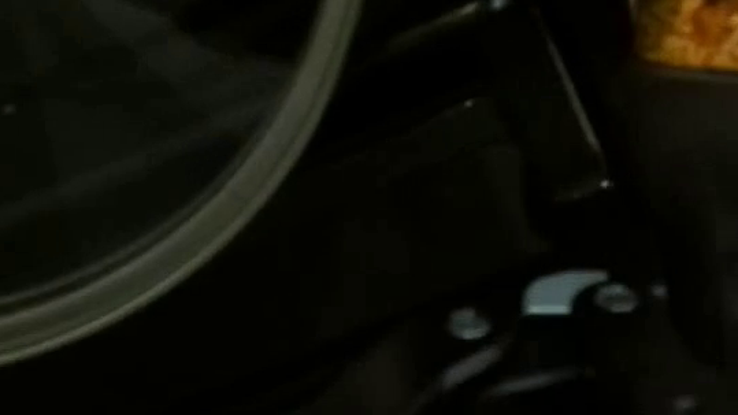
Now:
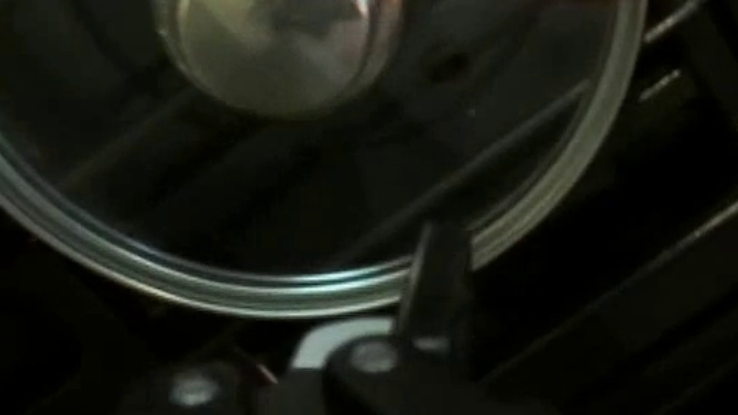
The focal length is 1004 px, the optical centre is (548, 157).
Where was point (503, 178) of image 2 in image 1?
[125, 216]
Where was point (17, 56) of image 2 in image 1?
out of view
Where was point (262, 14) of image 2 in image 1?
out of view
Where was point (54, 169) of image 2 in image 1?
out of view
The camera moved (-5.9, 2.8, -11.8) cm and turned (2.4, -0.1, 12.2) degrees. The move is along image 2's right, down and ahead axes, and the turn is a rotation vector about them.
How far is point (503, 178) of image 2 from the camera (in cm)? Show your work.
Match in image 1: (125, 216)
Lens distortion: small
Corrected for the turn = (125, 216) rotated by (-2.4, 0.1, -12.2) degrees = (151, 346)
Disparity in x = 151 - 503 = -352 px
Pixels from centre = 151 - 548 = -397 px
Depth = (focal length · move right - pixels from centre · move ahead) / disparity = (1004 · (-5.9) - (-397) · (-11.8)) / (-352) = (-5923.6 - 4684.6) / (-352) = -10608.2 / (-352) = 30.1 cm
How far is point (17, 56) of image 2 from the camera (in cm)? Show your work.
Match in image 1: out of view, so can't triangulate
Depth by eye ≈ 27.0 cm
